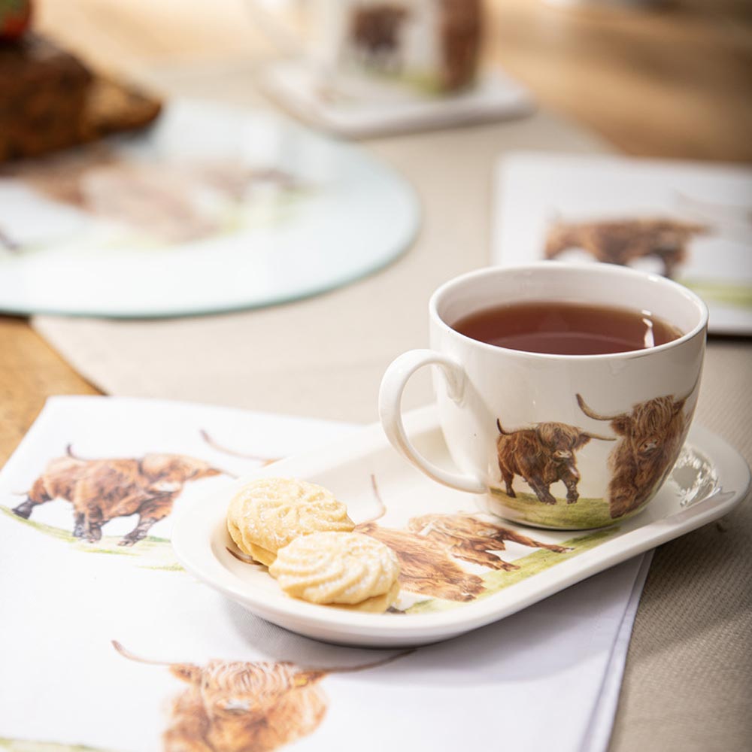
In the actual world, the mug rim seen at (580, 268) is how far from the shortbread cookie seen at (338, 570) (cm)?
18.1 cm
Compare the tea in mug seen at (567, 328) with the shortbread cookie seen at (338, 570): which one is closer to the camera?
the shortbread cookie
will need to grip the white mug seen at (555, 398), how wide is it
Use cm.
9.8 cm
What depth does the camera see the mug handle seen at (395, 413) at (cm)?
57.7 cm
check: width of the mug handle seen at (395, 413) < 2 cm?
no
What would the tea in mug seen at (567, 328) measure tip to tip (cm)?
9.0 cm
Estimate the physical length of the mug rim seen at (580, 268) from the picture. Use cm.
10.9 cm
